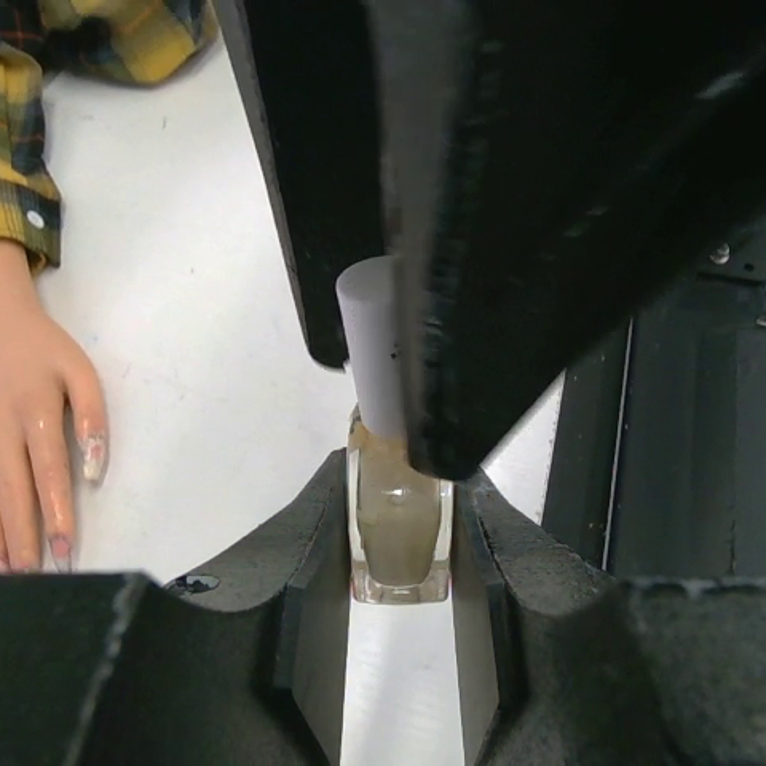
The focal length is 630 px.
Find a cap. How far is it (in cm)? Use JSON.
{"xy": [366, 294], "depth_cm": 10.3}
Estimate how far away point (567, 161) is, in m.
0.063
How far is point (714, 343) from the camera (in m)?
0.382
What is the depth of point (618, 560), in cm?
32.4
